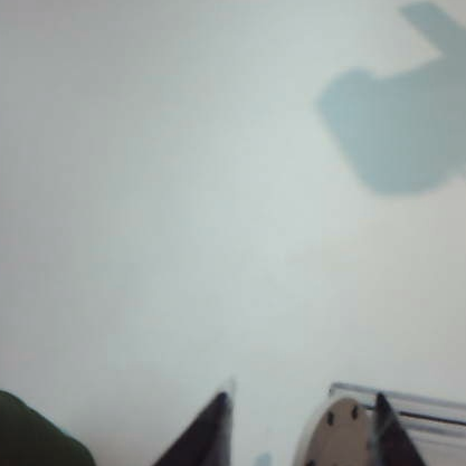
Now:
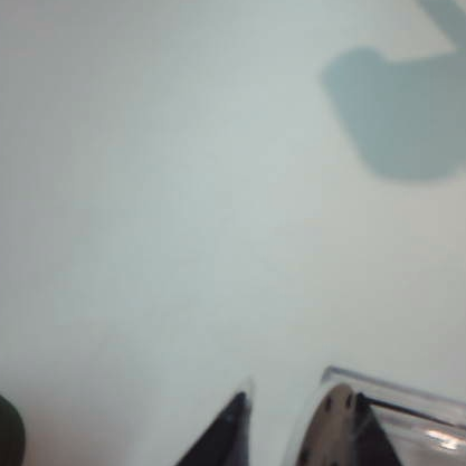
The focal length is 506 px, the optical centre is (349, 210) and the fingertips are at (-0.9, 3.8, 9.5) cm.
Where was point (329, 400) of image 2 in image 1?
[331, 414]
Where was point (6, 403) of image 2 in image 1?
[76, 443]
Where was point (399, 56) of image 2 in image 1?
[389, 71]
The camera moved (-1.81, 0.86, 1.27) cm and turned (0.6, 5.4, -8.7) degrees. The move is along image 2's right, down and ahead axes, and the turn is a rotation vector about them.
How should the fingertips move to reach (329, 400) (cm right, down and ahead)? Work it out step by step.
Same point in image 1: (331, 414)
Lens distortion: small
Without the rotation = (331, 414) rotated by (-0.6, -5.4, 8.7) degrees = (251, 414)
Shift in x = 251 - 329 = -78 px
Pixels from centre = 251 - 349 = -98 px
Depth = (focal length * move right - pixels from centre * move ahead) / shift = (506 * (-1.81) - (-98) * 1.27) / (-78) = (-915.86 - (-124.46)) / (-78) = -791.4 / (-78) = 10.1 cm
Right of the camera = (x - centre x) * depth / focal length = (329 - 349) * 10.1 / 506 = -0.4 cm
Down from the camera = (y - centre y) * depth / focal length = (400 - 210) * 10.1 / 506 = 3.8 cm
Offset = (right, down, depth) - fingertips = (-0.4, 3.8, 10.1) - (-0.9, 3.8, 9.5) = (0.5, 0.0, 0.6) cm
Would closing now pinch that exact spot? maybe
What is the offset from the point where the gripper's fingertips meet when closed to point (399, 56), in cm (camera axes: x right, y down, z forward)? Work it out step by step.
Same point in image 1: (389, 71)
Lens distortion: small
Without the rotation = (389, 71) rotated by (-0.6, -5.4, 8.7) degrees = (361, 81)
Shift in x = 361 - 399 = -38 px
Pixels from centre = 361 - 349 = 12 px
Depth = (focal length * move right - pixels from centre * move ahead) / shift = (506 * (-1.81) - 12 * 1.27) / (-38) = (-915.86 - 15.24) / (-38) = -931.1 / (-38) = 24.5 cm
Right of the camera = (x - centre x) * depth / focal length = (399 - 349) * 24.5 / 506 = 2.4 cm
Down from the camera = (y - centre y) * depth / focal length = (56 - 210) * 24.5 / 506 = -7.5 cm
Offset = (right, down, depth) - fingertips = (2.4, -7.5, 24.5) - (-0.9, 3.8, 9.5) = (3.3, -11.3, 15.0) cm
Would closing now pinch that exact spot? no
